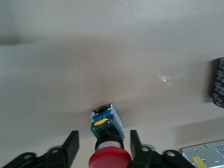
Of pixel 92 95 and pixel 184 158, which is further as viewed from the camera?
pixel 92 95

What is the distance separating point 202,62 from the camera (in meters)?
0.17

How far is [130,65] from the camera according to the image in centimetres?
16.0

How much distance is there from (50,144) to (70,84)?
9.9 centimetres

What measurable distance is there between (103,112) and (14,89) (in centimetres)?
10.8

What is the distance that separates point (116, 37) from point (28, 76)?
0.358 feet

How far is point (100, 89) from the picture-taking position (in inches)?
6.64

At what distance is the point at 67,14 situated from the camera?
13.4cm

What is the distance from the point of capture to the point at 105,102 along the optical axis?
0.18 meters

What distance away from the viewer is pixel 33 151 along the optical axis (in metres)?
0.20

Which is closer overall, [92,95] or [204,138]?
[92,95]

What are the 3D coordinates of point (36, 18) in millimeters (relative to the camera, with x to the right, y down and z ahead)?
(-76, -67, 133)

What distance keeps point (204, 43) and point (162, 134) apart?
13.9cm

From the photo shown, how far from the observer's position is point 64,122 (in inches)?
7.18

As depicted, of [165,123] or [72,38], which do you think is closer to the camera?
[72,38]

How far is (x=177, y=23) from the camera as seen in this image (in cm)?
14.7

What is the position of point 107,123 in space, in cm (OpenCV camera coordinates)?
(-0.6, 4.1, 14.4)
